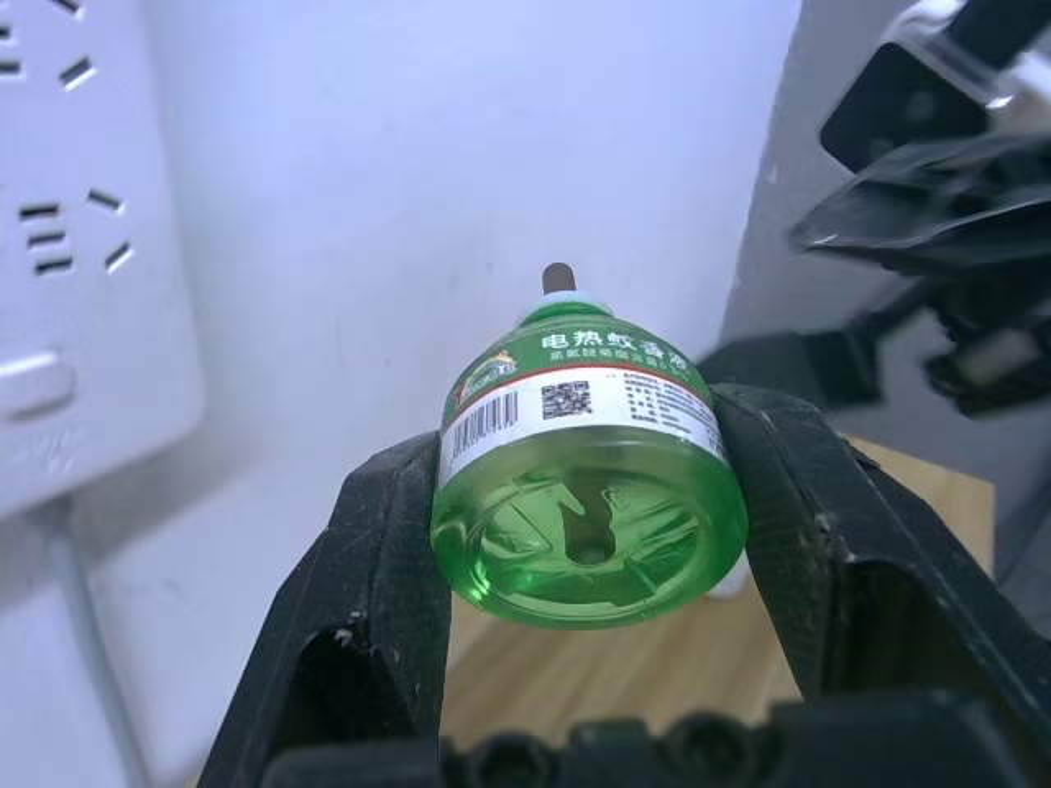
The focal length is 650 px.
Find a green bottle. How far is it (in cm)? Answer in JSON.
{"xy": [588, 508], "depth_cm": 8.5}
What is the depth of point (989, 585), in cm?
6.1
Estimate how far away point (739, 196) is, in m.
0.690
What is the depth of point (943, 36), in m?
0.167
